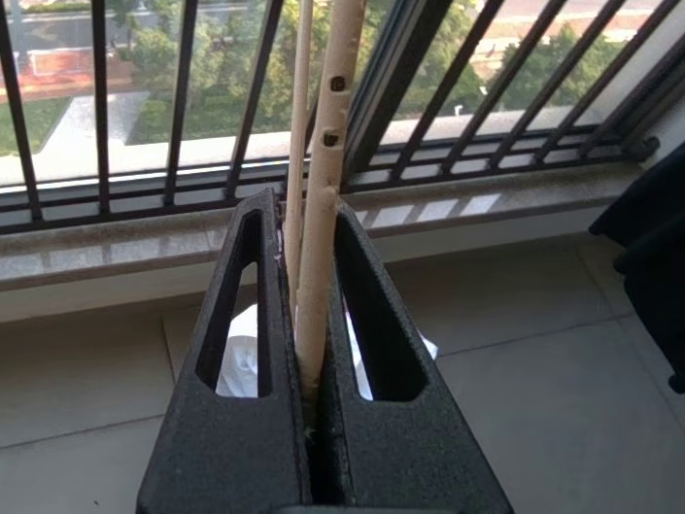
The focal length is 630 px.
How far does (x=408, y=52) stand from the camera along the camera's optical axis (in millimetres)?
1103

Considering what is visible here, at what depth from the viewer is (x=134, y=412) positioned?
4.262 ft

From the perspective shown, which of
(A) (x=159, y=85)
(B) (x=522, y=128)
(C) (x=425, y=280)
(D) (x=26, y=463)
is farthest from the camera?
(C) (x=425, y=280)

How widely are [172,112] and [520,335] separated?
1.070m

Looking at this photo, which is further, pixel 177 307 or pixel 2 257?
pixel 177 307

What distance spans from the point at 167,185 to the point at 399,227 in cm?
52.6

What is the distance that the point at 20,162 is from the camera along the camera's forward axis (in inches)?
37.88

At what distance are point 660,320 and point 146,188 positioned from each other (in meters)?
0.961

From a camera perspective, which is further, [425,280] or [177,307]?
[425,280]

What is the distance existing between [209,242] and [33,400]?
0.499m

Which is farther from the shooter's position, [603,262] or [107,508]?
[603,262]

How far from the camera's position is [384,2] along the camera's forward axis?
3.256 ft

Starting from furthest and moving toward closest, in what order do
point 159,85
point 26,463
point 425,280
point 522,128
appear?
1. point 425,280
2. point 522,128
3. point 26,463
4. point 159,85

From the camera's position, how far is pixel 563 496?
151.6 centimetres

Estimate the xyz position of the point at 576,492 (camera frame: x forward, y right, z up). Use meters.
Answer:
(1.531, 0.510, -0.522)

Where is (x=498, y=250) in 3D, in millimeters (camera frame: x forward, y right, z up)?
(1754, 399, 21)

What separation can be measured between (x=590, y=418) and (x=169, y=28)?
4.365 ft

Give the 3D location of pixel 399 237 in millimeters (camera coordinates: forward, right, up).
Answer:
(1507, 125, 47)

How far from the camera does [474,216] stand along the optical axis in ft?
4.909

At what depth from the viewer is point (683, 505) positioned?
5.243ft

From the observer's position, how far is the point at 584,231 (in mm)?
1850

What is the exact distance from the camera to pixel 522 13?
112.6cm

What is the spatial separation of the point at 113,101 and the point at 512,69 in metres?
0.727
